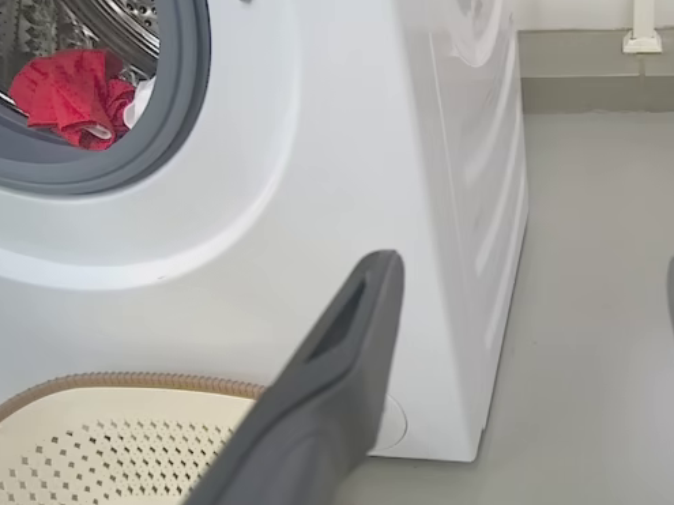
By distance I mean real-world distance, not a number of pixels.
The point at (106,460) to the point at (287,421), how far? No need to be exact.
Answer:
67 centimetres
From this vantage point, how far off is the point at (595,83)? No need to be exact.
Answer:
107 centimetres
depth from camera for the point at (106,460)
No need to be exact.
Answer:
69 centimetres
Compute the depth of the point at (225,123) in camera coordinates. No need to be exact.
Answer:
49 centimetres
nearer the camera? the point at (173,463) or the point at (287,421)
Answer:
the point at (287,421)
